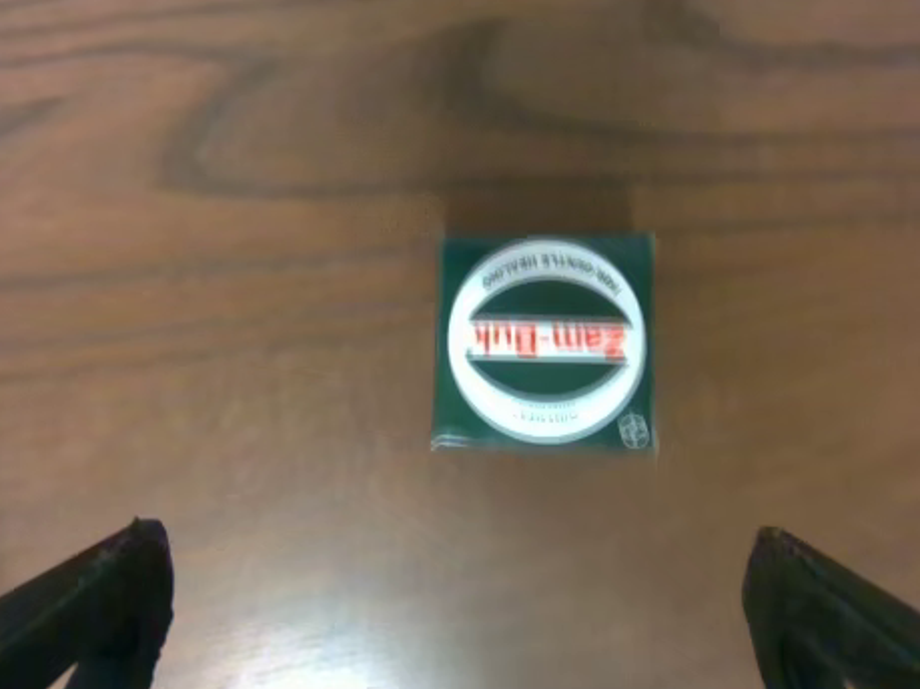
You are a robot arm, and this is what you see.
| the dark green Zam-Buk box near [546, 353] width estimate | 6 cm. |
